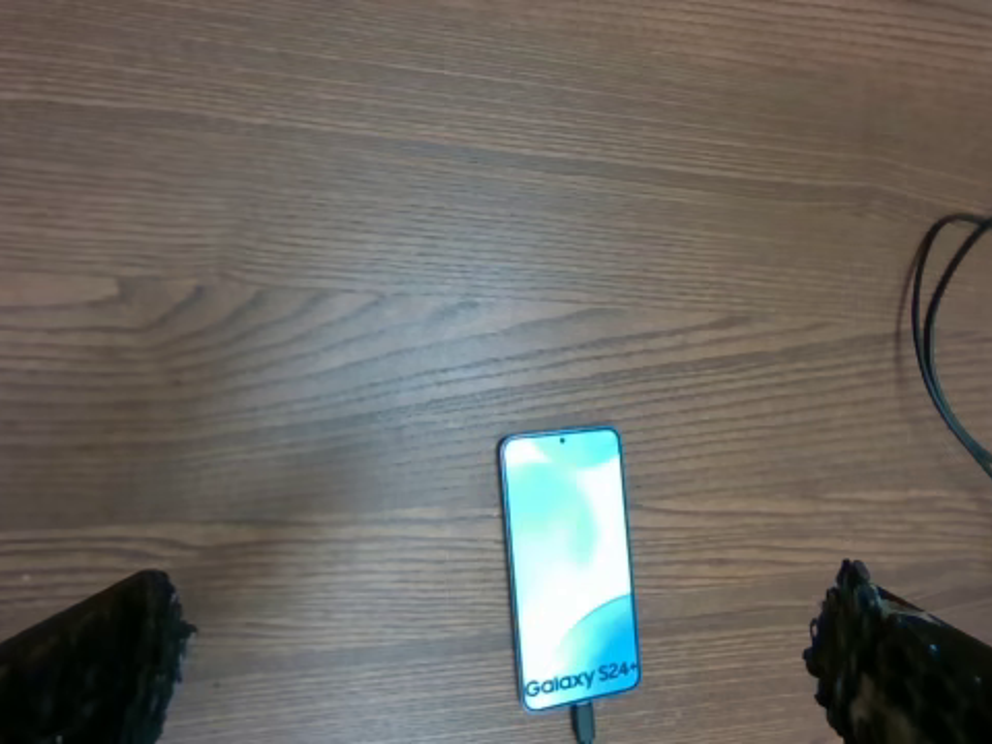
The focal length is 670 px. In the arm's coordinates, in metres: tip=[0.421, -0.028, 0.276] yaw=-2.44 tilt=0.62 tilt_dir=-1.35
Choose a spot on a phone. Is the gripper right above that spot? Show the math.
Phone: pixel (563, 472)
Spot straight below the gripper: (341, 475)
Offset right in the image ≈ 0.125 m
Offset up in the image ≈ 0.001 m
Image right, in the arm's axes = (cos(yaw), sin(yaw)) = (cos(-2.44), sin(-2.44)) = (-0.764, -0.645)
Image up, in the arm's axes = (-sin(yaw), cos(yaw)) = (0.645, -0.764)
Move = offset right · image right + offset up · image up = 0.125 · (-0.764, -0.645) + 0.001 · (0.645, -0.764) = (-0.095, -0.081) m
Goal = tip + move = (0.421, -0.028) + (-0.095, -0.081) = (0.326, -0.109) m
Length of the move = √((-0.095)² + (-0.081)²) = 0.125 m
Lined up (within 0.02 m)? 0.125 ≥ 0.02, so no
